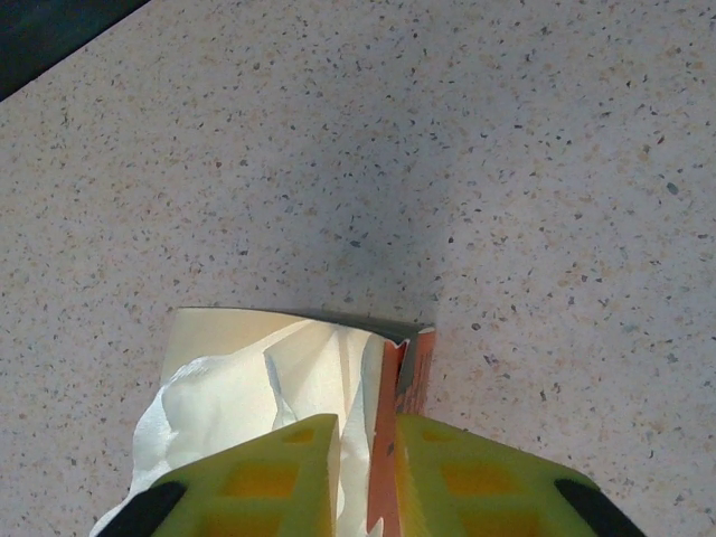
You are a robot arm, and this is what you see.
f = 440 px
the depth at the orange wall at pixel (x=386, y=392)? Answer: ~90 mm
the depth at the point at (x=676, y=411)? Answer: ~173 mm
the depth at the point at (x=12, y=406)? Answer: ~243 mm
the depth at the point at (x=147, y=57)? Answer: ~245 mm
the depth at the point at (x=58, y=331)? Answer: ~241 mm
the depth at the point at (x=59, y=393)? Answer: ~237 mm
